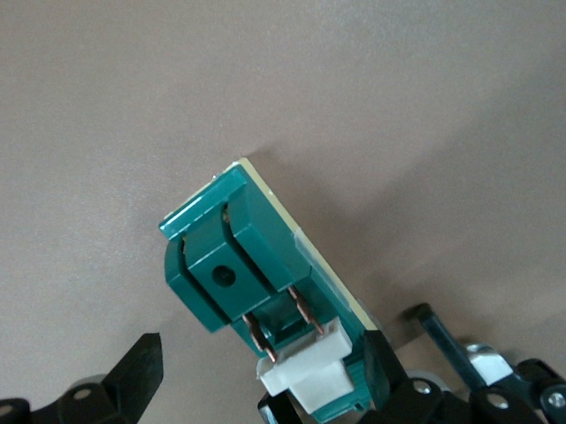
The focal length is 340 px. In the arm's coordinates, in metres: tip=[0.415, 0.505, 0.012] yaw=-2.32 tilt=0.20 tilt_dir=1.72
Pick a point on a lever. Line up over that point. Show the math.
Lever: pixel (309, 375)
Going straight down, the gripper lands at: (262, 337)
Error right in the image ~ 0.024 m
Error up in the image ~ 0.006 m, ignoring height (the point only appears below the landing spot because of the viewpoint)
Image right, in the arm's axes = (cos(yaw), sin(yaw)) = (cos(-2.32), sin(-2.32)) = (-0.681, -0.732)
Image up, in the arm's axes = (-sin(yaw), cos(yaw)) = (0.732, -0.681)
Move = error right * image right + error up * image up = 0.024 * (-0.681, -0.732) + 0.006 * (0.732, -0.681) = (-0.012, -0.022) m
Target = tip + move = (0.415, 0.505) + (-0.012, -0.022) = (0.403, 0.483) m
Distance to move = sqrt((-0.012)**2 + (-0.022)**2) = 0.025 m
Lined up to begin with (within 0.02 m)? 0.025 >= 0.02, so no
